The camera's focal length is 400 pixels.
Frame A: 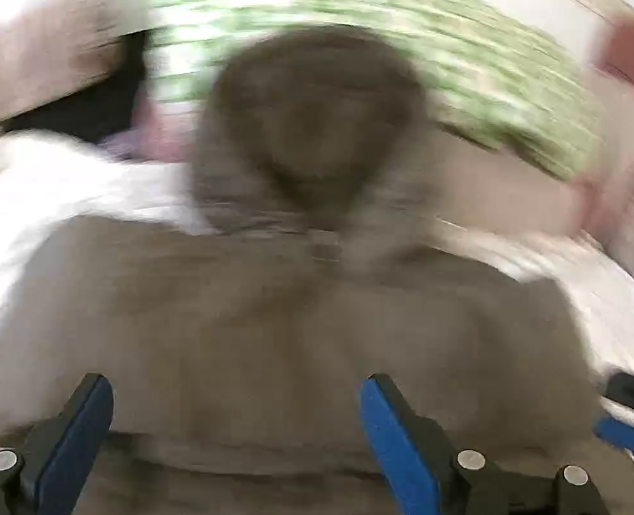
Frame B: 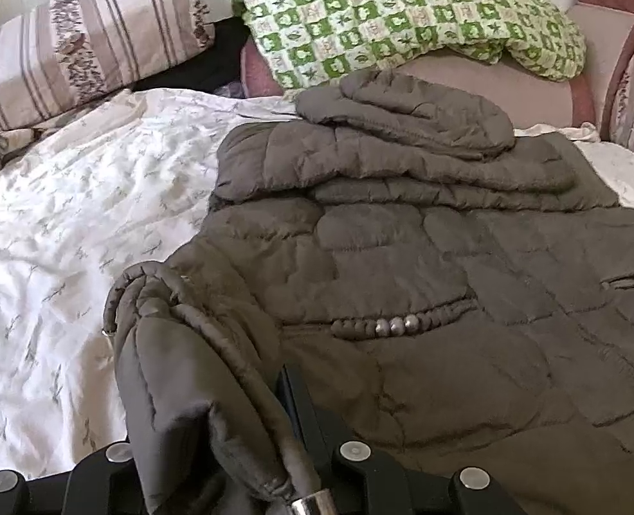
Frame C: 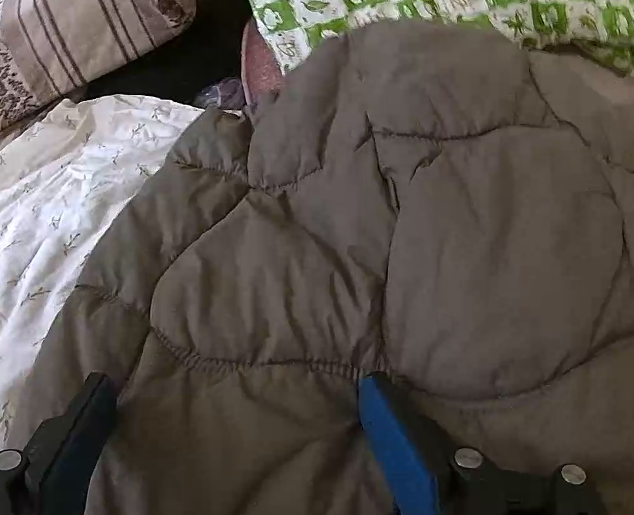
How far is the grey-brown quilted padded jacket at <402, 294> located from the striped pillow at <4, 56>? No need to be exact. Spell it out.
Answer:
Fifty-two centimetres.
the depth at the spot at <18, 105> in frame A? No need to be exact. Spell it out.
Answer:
Forty-one centimetres.
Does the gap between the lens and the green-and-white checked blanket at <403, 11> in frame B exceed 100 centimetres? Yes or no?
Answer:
No.
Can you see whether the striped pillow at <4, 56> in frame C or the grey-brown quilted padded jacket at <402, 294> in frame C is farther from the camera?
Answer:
The striped pillow.
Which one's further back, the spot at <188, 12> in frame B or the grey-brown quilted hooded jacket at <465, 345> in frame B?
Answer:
The spot at <188, 12> in frame B.
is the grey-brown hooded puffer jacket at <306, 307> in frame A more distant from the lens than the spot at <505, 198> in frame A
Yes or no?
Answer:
No.
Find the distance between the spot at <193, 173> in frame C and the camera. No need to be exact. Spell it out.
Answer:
Eighteen centimetres.
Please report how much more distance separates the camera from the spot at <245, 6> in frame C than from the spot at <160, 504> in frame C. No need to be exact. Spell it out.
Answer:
Forty centimetres.
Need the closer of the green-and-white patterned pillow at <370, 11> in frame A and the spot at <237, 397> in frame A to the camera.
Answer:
The spot at <237, 397> in frame A.
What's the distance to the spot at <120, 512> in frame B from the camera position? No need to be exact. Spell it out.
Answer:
Six centimetres.
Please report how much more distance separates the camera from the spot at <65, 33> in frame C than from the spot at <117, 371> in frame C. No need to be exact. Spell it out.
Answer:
Twenty-four centimetres.
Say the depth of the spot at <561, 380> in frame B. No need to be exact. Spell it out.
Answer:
Nineteen centimetres.
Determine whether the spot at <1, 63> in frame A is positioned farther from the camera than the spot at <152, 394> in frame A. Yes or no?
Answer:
Yes.
